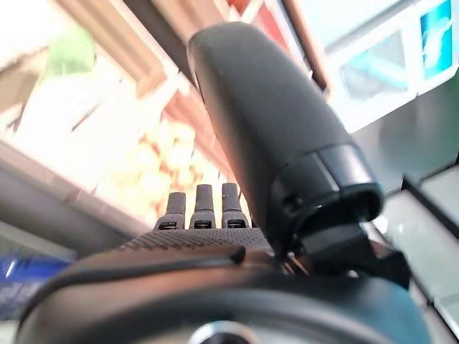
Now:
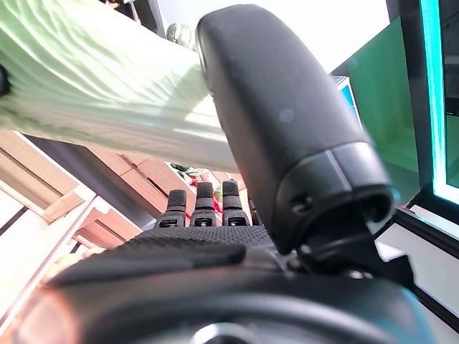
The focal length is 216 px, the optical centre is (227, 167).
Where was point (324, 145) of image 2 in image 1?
moved
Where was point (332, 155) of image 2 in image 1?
moved
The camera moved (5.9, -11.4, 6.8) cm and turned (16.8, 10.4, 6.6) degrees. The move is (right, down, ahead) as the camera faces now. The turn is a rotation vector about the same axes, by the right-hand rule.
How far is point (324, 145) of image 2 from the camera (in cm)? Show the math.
Match in image 1: it moved, so can't triangulate
Depth by eye: about 4.9 cm
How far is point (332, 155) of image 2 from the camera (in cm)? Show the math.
Match in image 1: it moved, so can't triangulate
Depth by eye: about 4.8 cm
